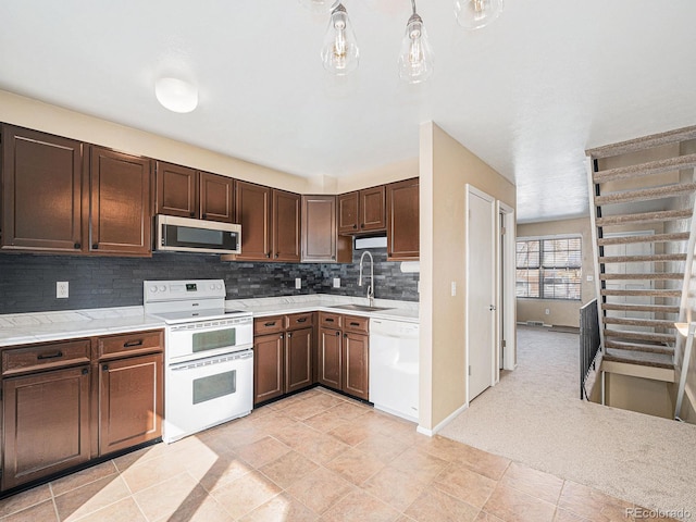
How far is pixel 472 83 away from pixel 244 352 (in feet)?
9.13

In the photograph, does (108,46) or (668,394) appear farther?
(668,394)

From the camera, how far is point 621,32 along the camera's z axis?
5.49 ft

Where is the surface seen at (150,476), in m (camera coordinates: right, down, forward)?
(-1.27, 1.39, 2.16)

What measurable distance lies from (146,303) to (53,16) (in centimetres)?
213

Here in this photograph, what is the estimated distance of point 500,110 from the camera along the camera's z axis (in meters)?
2.49

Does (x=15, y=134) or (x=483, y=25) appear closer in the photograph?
(x=483, y=25)

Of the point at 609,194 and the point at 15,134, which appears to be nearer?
the point at 15,134

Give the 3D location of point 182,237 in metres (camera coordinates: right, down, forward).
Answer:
(-1.43, -0.20, 2.90)

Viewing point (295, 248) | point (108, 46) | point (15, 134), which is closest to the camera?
point (108, 46)

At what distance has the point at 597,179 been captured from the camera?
343 centimetres

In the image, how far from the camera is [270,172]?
3.88m

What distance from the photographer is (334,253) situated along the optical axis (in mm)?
4008

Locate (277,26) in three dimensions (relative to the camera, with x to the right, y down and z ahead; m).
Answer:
(-0.35, -1.15, 1.66)

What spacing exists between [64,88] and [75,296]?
59.3 inches

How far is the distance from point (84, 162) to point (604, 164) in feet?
16.6

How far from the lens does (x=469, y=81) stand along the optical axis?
2.12 meters

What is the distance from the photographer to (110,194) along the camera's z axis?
2.61 meters

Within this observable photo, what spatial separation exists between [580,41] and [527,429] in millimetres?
2775

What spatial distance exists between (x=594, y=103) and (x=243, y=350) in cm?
340

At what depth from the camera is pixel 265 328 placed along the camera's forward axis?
327 centimetres

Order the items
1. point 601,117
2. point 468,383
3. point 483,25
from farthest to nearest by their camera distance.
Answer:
point 468,383 > point 601,117 > point 483,25

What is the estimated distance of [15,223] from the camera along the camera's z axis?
7.23 feet
